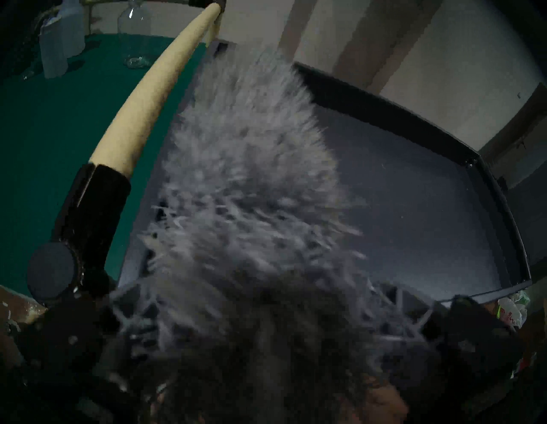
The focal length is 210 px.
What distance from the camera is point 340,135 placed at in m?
0.34

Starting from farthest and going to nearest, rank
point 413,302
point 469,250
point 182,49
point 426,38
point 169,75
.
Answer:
point 426,38, point 469,250, point 182,49, point 169,75, point 413,302

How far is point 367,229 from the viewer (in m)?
0.26

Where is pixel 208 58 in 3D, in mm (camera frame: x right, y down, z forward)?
(-74, -182, 224)

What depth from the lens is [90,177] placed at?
0.323 ft

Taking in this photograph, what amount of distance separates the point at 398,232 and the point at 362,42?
5.268 feet

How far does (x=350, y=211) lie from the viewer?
0.879 feet

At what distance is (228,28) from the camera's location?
1017mm

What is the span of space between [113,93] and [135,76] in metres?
0.06

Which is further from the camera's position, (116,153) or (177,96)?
(177,96)

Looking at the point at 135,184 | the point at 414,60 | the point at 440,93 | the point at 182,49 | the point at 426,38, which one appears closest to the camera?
the point at 182,49

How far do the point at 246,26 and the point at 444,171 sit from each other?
1.24 meters

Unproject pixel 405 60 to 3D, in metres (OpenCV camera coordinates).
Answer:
(0.893, -1.006, 1.160)

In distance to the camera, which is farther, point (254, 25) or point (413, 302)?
point (254, 25)

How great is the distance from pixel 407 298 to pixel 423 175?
40.1 cm

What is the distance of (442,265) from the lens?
0.28 meters

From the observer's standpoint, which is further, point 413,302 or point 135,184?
point 135,184

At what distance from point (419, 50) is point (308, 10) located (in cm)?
76.8

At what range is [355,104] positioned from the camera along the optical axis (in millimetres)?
356

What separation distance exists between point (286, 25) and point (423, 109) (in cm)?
123.7

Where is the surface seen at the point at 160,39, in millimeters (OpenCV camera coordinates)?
(-263, -412, 415)

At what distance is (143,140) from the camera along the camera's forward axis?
0.448 feet

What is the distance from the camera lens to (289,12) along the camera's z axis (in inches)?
37.70
